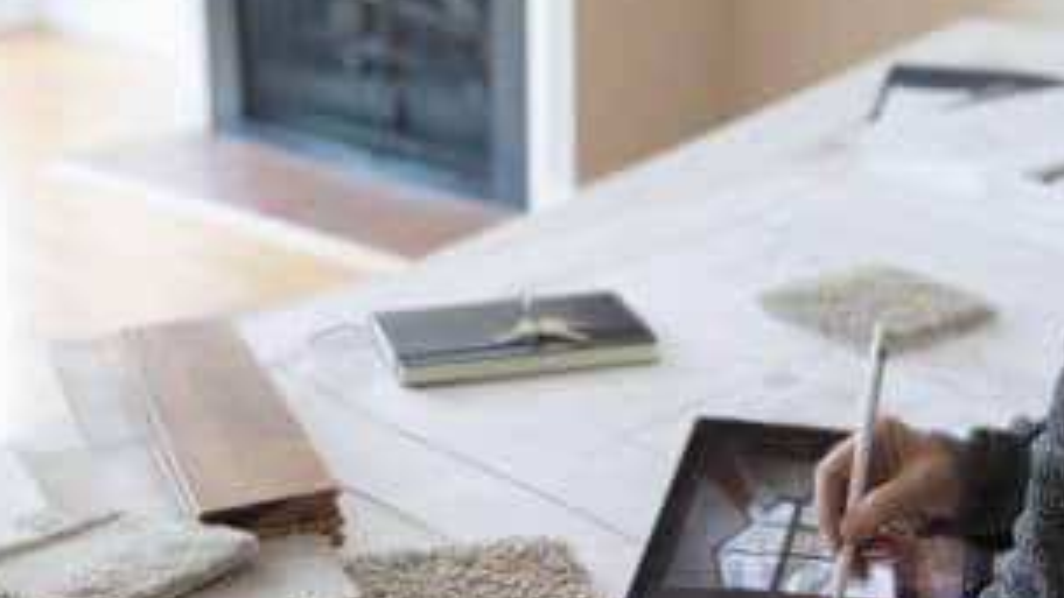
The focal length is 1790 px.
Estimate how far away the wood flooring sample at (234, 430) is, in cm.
107.5
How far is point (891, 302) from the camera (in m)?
1.371
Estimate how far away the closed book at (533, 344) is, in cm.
128.0
